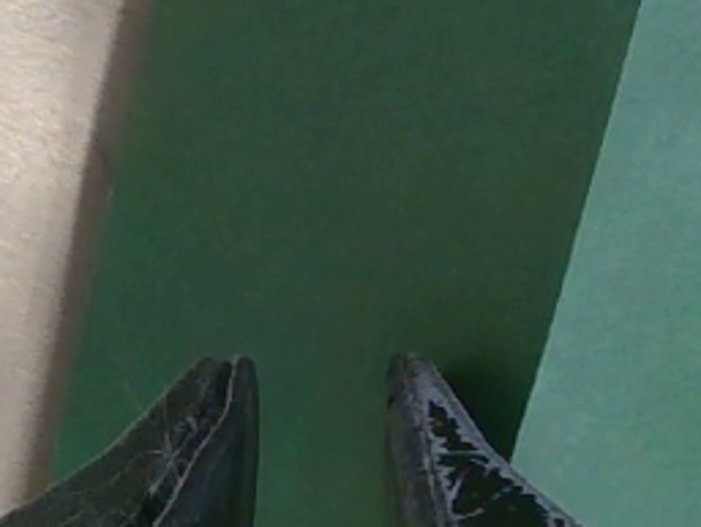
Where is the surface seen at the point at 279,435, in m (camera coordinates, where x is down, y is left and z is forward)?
(0.022, 0.009, 0.157)

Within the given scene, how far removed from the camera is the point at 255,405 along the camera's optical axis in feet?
0.498

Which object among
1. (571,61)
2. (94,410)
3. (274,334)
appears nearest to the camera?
(571,61)

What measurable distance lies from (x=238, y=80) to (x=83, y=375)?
5.9 centimetres

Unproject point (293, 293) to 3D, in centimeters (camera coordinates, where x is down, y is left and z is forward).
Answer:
(0.4, 0.8, 15.8)

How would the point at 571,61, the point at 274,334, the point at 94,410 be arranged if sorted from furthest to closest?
the point at 94,410
the point at 274,334
the point at 571,61

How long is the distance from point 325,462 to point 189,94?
0.199ft

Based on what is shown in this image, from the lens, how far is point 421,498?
0.098 meters

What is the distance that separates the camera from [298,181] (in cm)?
15.8

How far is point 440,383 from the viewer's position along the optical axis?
0.134 metres

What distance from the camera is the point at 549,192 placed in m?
0.130

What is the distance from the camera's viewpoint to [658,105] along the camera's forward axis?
0.127 meters

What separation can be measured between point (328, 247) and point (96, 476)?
0.192ft

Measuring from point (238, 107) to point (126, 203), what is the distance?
0.031 m

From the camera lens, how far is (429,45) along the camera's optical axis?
0.142m

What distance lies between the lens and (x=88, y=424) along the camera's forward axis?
0.195 m

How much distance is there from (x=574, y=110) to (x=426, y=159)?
0.070ft

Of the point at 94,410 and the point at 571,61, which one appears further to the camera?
the point at 94,410

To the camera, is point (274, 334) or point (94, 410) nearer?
point (274, 334)

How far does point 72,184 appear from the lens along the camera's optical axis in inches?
7.66

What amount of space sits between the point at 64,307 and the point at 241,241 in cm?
5.0

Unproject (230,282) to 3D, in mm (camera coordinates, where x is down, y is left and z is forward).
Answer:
(2, 17, 167)
